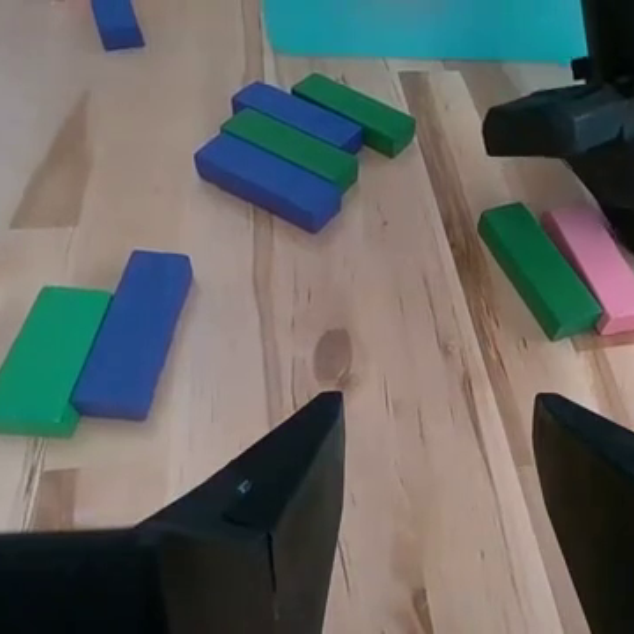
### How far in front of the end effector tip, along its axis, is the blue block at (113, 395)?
3.6 in or so.

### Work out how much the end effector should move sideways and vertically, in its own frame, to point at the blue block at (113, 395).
The in-plane displacement from the gripper axis to the blue block at (113, 395) amounts to 4.6 in left and 1.8 in down.

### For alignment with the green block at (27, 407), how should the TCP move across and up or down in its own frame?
It's 5.7 in left and 1.8 in down in the gripper's frame.

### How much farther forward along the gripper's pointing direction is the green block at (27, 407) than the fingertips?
About 3.3 in.

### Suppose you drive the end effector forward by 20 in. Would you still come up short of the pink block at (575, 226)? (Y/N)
N

